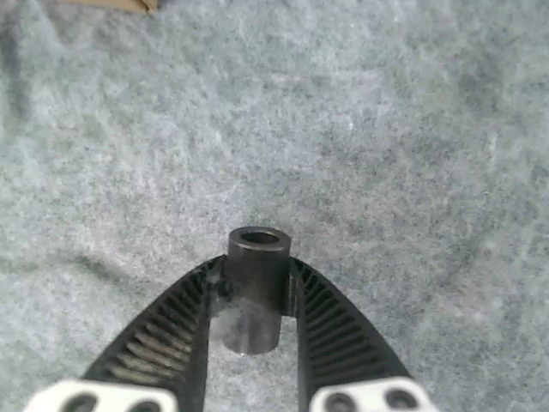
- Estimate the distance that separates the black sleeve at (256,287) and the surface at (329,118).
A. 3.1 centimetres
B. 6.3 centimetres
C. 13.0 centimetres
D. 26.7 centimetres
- B. 6.3 centimetres
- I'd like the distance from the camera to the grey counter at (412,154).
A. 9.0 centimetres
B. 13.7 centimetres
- B. 13.7 centimetres
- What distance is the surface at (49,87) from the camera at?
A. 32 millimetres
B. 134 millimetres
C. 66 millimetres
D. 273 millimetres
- B. 134 millimetres
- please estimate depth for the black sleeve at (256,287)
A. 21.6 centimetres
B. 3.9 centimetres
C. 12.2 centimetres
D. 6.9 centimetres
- C. 12.2 centimetres
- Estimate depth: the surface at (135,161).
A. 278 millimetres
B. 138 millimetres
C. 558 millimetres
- B. 138 millimetres
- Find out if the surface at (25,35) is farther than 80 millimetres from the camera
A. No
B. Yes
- B. Yes
